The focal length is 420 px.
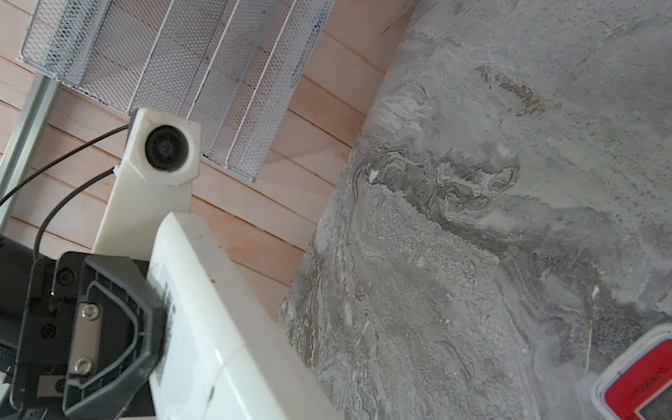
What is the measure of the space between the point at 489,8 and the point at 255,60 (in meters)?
0.287

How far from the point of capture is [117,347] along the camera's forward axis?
0.542 feet

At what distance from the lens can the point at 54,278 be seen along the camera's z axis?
0.169m

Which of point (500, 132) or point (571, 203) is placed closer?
point (571, 203)

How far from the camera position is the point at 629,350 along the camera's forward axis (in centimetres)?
23.2

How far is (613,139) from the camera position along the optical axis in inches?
12.25

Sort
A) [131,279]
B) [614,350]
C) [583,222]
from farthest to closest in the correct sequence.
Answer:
1. [583,222]
2. [614,350]
3. [131,279]

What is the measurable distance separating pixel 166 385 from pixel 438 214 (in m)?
0.345

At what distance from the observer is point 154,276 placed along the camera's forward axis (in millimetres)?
149

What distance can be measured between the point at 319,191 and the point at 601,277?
50.3 centimetres

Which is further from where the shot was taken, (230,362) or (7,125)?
(7,125)

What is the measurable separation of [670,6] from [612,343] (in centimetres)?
21.5

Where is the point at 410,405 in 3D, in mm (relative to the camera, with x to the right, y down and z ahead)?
(58, 153, 352)

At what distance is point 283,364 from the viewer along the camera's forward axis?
3.38 inches

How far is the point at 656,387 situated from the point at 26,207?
684 mm

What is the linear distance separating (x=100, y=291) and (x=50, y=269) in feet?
0.127

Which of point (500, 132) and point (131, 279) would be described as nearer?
point (131, 279)

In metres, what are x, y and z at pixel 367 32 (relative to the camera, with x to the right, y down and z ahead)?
(0.044, -0.274, 0.730)

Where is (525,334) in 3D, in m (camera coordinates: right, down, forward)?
(0.123, 0.079, 0.299)

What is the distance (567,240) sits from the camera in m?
0.305

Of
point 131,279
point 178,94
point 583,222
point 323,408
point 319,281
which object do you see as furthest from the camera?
point 319,281

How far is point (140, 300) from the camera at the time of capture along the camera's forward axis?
13.4 centimetres

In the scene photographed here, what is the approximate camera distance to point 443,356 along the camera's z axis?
1.136 feet
